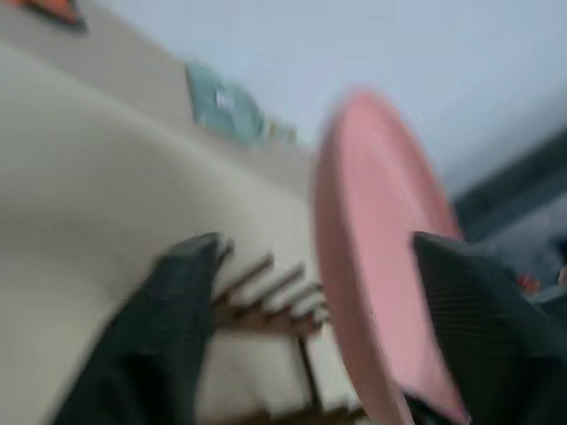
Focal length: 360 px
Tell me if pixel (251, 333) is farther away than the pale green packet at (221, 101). nope
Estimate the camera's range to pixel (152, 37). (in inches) It's roughly 21.0 in from the lens.
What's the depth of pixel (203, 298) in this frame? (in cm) Pixel (203, 298) sits about 8.7 cm away.
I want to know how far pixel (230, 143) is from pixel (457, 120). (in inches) ~23.8 in
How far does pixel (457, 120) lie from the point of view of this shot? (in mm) The depth is 862 mm.
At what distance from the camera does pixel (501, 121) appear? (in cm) 89.5 cm from the camera.
